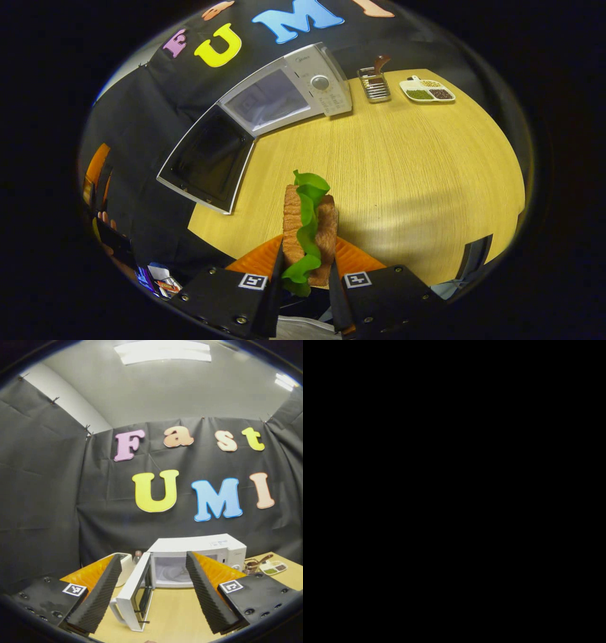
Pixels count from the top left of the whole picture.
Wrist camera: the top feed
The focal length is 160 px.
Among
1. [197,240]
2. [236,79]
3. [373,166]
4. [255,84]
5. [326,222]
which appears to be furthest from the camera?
[197,240]

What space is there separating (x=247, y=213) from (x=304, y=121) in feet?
1.173

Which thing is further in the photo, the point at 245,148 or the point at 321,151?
the point at 245,148

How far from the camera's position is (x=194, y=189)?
29.9cm

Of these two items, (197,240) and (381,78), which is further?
(197,240)

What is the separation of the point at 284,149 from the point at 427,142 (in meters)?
0.370

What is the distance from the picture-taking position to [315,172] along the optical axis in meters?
0.325

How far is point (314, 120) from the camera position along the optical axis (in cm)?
44.5

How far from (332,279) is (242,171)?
45.5cm

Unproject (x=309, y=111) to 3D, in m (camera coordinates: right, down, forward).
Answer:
(0.013, -0.212, 0.417)

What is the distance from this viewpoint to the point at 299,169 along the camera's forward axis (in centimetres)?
35.5

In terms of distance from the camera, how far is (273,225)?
0.299 m

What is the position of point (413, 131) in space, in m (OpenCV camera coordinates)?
(0.234, -0.103, 0.253)

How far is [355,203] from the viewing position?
24.4cm

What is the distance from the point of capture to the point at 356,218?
0.229 meters

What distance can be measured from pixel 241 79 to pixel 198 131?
20.89 inches

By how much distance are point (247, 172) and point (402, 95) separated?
1.852 feet

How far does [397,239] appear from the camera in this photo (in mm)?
175

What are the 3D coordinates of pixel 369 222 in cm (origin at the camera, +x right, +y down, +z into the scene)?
(10.1, 8.8, 21.4)

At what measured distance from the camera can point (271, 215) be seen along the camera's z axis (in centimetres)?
32.1

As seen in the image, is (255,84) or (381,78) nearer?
(381,78)

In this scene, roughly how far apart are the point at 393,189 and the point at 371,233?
0.291 feet

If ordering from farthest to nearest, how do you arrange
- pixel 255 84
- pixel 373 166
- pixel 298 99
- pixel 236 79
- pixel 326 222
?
pixel 236 79
pixel 298 99
pixel 255 84
pixel 373 166
pixel 326 222
